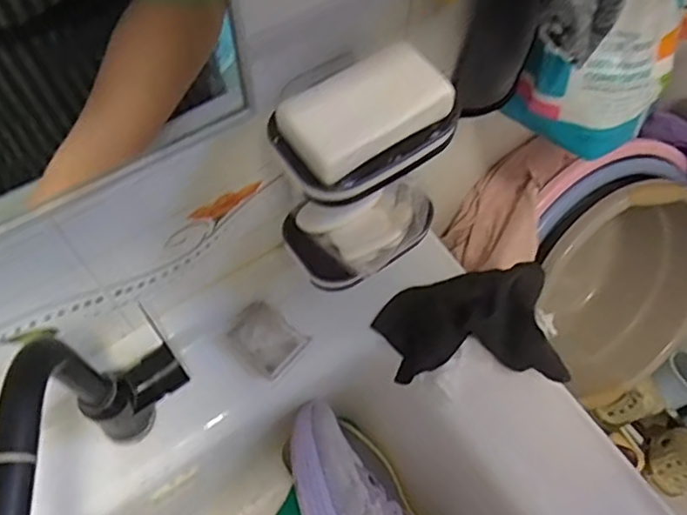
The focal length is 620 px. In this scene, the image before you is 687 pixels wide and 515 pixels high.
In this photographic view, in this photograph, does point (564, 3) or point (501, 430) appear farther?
point (501, 430)

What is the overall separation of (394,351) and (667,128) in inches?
21.22

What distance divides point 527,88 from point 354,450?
387 millimetres

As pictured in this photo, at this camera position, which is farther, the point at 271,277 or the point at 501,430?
the point at 271,277

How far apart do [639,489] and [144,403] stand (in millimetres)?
438

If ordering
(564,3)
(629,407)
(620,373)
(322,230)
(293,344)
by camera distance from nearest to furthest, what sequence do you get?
1. (564,3)
2. (322,230)
3. (293,344)
4. (620,373)
5. (629,407)

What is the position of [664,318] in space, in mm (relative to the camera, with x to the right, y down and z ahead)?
(478, 91, 918)

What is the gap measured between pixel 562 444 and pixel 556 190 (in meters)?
0.352

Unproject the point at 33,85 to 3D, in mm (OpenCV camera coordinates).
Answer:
(-306, -170, 609)

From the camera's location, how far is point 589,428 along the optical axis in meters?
0.574

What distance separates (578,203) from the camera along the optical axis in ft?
2.616

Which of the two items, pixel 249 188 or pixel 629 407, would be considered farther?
pixel 629 407

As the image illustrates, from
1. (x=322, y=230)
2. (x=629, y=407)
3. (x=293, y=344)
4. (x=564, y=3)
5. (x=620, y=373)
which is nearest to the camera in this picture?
(x=564, y=3)

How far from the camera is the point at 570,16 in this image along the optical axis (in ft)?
1.303

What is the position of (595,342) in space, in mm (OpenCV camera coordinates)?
(389, 131, 956)

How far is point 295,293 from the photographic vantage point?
2.077 ft

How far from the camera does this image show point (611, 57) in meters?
0.493

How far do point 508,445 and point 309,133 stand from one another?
1.140 feet

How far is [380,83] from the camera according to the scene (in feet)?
1.372

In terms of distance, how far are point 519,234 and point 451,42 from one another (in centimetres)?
29.9

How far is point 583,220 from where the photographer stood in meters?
0.811

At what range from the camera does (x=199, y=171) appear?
0.516m

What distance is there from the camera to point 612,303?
0.929 m
